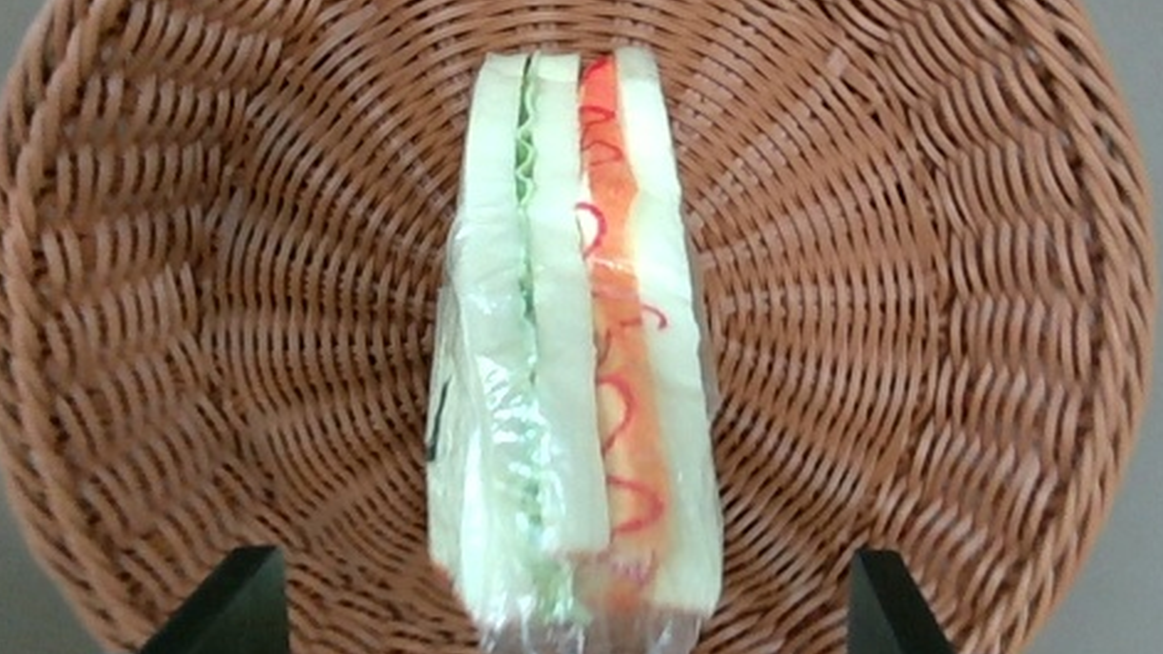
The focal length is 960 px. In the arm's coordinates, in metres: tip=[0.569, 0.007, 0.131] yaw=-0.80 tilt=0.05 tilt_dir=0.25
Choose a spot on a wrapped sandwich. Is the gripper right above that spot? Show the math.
Wrapped sandwich: pixel (571, 420)
Where the gripper would land: (577, 540)
Error right in the image ~ -0.002 m
Error up in the image ~ 0.018 m
Image right, in the arm's axes = (cos(yaw), sin(yaw)) = (cos(-0.80), sin(-0.80)) = (0.697, -0.717)
Image up, in the arm's axes = (-sin(yaw), cos(yaw)) = (0.717, 0.697)
Move = error right * image right + error up * image up = -0.002 * (0.697, -0.717) + 0.018 * (0.717, 0.697) = (0.012, 0.014) m
Target = tip + move = (0.569, 0.007) + (0.012, 0.014) = (0.581, 0.021) m
Distance to move = sqrt(0.012**2 + 0.014**2) = 0.018 m
Lined up (within 0.02 m)? 0.018 < 0.02, so yes
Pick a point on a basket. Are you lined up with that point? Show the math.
Basket: pixel (149, 272)
Where the gripper would land: (577, 540)
Error right in the image ~ -0.121 m
Error up in the image ~ 0.038 m
Image right, in the arm's axes = (cos(yaw), sin(yaw)) = (cos(-0.80), sin(-0.80)) = (0.697, -0.717)
Image up, in the arm's axes = (-sin(yaw), cos(yaw)) = (0.717, 0.697)
Move = error right * image right + error up * image up = -0.121 * (0.697, -0.717) + 0.038 * (0.717, 0.697) = (-0.057, 0.113) m
Target = tip + move = (0.569, 0.007) + (-0.057, 0.113) = (0.512, 0.120) m
Distance to move = sqrt((-0.057)**2 + 0.113**2) = 0.127 m
Lined up (within 0.02 m)? 0.127 >= 0.02, so no
